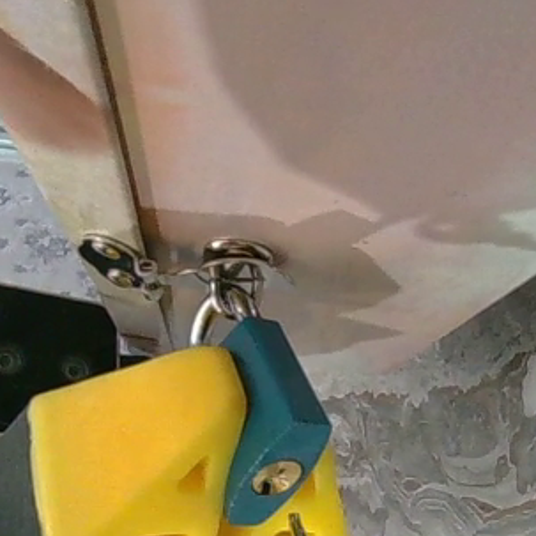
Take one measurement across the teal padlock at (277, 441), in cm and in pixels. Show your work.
True size ≈ 3.1 cm
Endpoints: (275, 322), (279, 509)
Apparent size = √((279 - 275)² + (509 - 322)²) = 187 px
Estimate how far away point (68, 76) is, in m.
0.071
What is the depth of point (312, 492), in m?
0.119
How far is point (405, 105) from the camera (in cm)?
7.6
